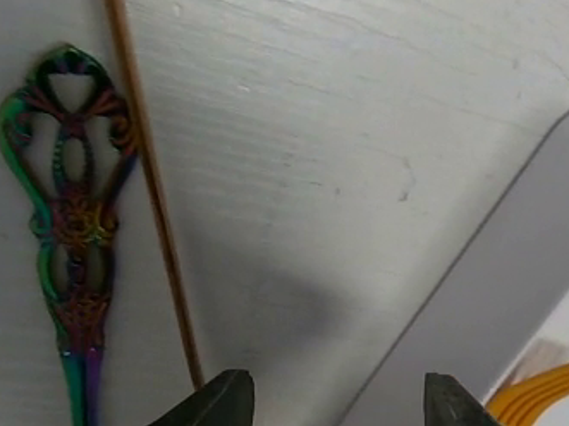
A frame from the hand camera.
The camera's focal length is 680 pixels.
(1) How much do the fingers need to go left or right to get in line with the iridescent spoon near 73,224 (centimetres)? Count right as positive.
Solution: -5.3
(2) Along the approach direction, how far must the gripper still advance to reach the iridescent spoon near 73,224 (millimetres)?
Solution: 19
